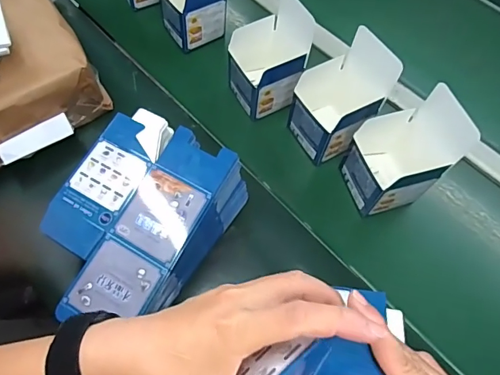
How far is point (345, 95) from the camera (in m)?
0.539
